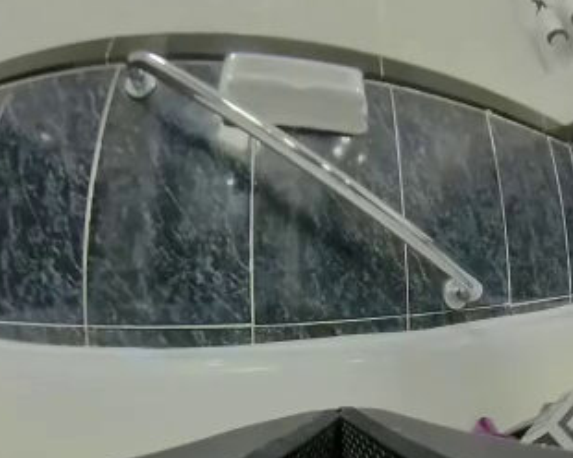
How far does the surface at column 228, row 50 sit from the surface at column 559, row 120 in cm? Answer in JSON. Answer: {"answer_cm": 81.6}
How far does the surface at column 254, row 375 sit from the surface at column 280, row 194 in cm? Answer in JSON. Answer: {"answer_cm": 24.3}
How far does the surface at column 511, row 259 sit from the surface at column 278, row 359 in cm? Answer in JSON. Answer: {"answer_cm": 46.2}
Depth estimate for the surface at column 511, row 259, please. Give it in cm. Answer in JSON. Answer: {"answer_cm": 42.1}
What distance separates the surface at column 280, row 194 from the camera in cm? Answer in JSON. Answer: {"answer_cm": 39.4}
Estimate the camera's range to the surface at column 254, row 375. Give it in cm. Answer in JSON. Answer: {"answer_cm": 31.4}
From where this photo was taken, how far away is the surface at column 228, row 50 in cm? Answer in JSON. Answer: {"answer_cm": 42.6}
